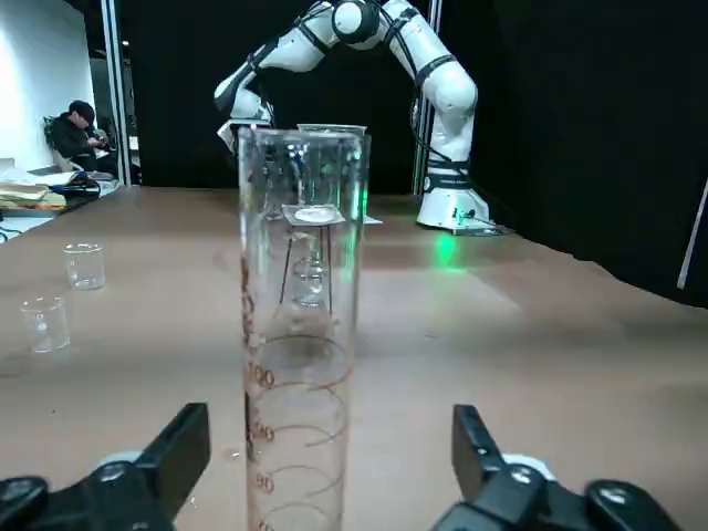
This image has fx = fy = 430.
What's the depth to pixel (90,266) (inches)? approximately 24.3 in
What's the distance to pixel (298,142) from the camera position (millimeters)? approximately 92 mm
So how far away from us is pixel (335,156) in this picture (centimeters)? approximately 9.5 cm
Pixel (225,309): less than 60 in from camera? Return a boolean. true
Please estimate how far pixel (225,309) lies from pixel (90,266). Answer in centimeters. approximately 21.8 cm
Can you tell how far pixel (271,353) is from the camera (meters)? approximately 0.105 m
